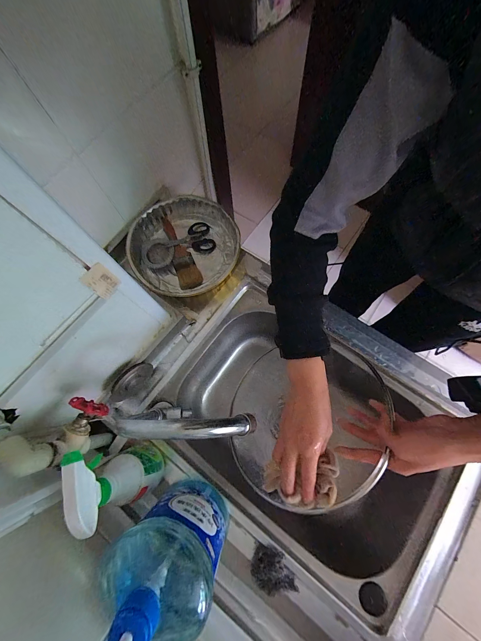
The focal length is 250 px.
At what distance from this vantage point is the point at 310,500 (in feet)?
1.086

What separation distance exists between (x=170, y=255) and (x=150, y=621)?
554 mm

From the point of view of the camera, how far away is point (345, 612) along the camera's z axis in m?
0.378

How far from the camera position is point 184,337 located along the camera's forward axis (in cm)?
53.0

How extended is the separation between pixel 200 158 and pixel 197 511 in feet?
2.605

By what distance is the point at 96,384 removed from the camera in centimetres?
42.1

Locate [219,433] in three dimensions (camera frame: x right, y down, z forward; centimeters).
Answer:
(-2.1, 11.1, 24.7)

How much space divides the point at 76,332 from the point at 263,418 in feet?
1.573

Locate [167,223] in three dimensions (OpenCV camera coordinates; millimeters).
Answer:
(-179, -238, 617)

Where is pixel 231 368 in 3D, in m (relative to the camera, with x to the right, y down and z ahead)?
(-0.023, 0.127, 0.665)

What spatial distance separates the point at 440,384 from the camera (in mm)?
472

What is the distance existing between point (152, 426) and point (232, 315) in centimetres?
32.8

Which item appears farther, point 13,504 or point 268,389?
point 268,389

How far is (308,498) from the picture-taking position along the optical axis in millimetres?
332

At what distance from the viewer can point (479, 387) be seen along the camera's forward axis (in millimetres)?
310

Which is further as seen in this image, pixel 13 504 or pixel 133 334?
pixel 133 334

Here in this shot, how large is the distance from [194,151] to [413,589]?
97.7 cm

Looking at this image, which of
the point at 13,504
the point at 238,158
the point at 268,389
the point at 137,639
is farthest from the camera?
the point at 238,158

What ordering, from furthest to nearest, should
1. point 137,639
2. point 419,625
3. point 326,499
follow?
point 419,625 → point 326,499 → point 137,639

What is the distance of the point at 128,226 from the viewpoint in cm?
56.6

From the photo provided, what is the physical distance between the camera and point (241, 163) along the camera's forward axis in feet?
2.531

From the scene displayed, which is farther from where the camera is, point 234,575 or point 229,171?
point 229,171

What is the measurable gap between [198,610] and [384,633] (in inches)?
12.62
